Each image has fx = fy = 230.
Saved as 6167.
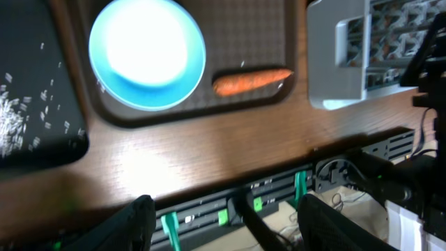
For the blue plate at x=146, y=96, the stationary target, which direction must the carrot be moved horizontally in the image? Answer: left
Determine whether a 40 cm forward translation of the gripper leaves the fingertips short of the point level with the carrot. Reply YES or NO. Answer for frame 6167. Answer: NO
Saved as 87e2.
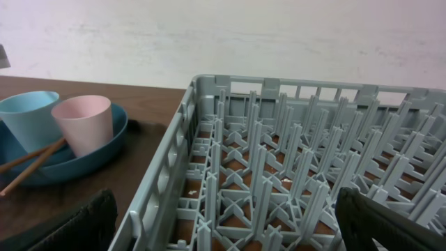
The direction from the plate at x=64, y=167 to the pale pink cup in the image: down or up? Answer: up
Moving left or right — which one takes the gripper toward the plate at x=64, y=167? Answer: left
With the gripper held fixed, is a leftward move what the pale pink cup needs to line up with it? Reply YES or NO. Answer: NO
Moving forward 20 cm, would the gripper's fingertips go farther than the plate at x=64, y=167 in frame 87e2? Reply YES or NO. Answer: YES
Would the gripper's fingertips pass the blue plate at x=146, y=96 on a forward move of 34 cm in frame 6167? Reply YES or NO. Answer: YES
